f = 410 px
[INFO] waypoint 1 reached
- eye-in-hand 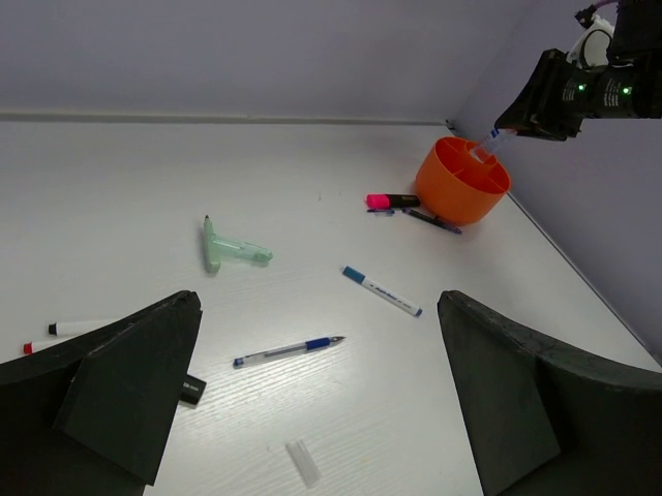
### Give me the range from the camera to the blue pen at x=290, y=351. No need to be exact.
Approx. 0.46 m

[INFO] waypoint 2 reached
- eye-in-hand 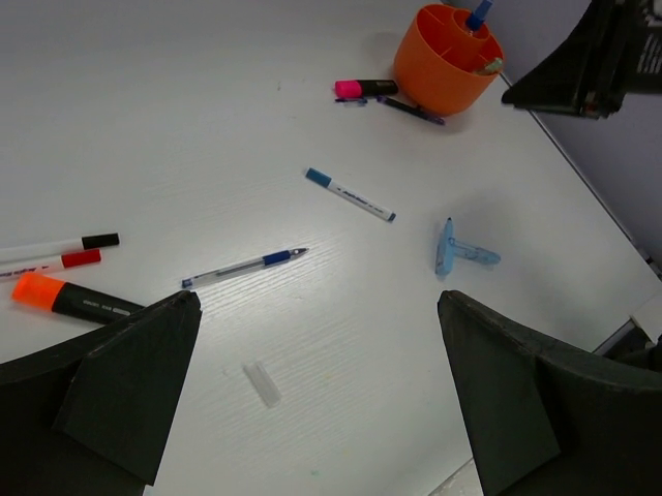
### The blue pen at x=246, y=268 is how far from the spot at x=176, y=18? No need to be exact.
Approx. 0.38 m

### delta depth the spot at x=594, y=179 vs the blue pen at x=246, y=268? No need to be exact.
Approx. 0.33 m

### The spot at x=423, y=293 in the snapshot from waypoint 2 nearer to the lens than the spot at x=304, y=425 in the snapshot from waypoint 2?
No

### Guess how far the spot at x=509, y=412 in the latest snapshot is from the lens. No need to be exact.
Approx. 0.09 m

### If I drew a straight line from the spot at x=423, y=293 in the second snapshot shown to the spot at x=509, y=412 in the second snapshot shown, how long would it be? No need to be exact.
Approx. 0.39 m

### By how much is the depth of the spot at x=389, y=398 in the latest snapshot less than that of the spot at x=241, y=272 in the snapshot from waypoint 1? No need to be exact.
0.10 m

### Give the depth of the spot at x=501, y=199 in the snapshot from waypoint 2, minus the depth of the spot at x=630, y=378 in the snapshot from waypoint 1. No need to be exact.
0.54 m

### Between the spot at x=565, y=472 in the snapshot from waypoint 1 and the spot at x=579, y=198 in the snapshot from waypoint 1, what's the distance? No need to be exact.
Approx. 0.88 m

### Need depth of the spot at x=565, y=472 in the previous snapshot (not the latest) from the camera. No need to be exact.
Approx. 0.07 m

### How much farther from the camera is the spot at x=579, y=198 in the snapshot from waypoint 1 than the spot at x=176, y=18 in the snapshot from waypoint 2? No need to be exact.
0.27 m

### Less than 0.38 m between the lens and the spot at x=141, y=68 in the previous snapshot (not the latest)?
No

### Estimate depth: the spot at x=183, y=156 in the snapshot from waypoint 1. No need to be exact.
Approx. 0.60 m

